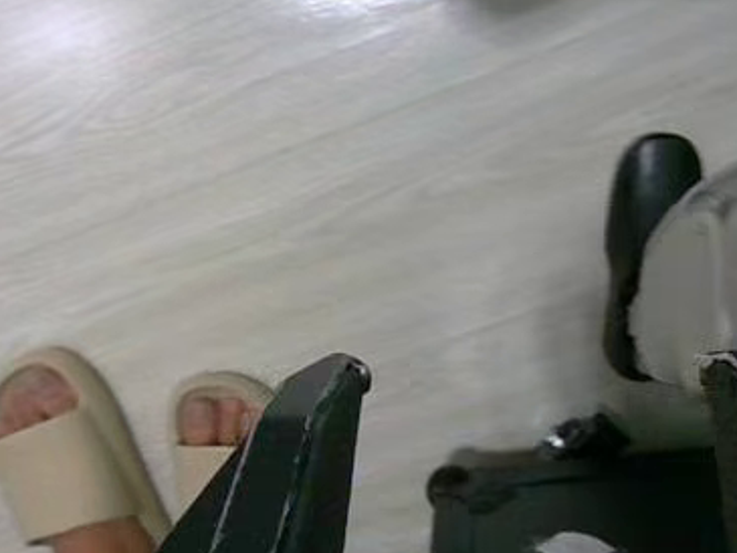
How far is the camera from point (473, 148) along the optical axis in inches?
23.90

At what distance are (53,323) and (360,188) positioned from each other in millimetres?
265

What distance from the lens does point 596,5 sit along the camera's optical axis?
57.6cm

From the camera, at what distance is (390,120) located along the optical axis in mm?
612

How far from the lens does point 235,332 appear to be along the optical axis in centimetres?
66.0

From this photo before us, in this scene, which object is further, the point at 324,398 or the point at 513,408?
the point at 513,408

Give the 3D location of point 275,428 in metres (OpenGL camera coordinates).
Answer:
(-0.010, -0.016, -0.089)

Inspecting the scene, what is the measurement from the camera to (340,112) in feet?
2.02

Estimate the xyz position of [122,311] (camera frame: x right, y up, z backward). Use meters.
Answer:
(-0.188, -0.028, -0.669)

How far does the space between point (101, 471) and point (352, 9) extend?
404 mm

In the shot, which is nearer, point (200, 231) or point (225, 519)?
point (225, 519)

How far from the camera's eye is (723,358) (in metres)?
0.10

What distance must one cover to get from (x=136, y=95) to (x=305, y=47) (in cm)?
13.1

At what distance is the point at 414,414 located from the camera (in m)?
0.65

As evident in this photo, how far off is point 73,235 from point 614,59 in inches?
16.75

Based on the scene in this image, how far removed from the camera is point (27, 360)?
0.69 meters

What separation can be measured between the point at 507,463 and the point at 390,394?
10.9 centimetres

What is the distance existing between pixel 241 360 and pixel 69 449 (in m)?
0.15

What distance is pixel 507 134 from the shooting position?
0.60 meters

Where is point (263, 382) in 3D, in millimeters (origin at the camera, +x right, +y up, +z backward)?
(-81, -84, -667)

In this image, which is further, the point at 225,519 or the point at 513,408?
the point at 513,408
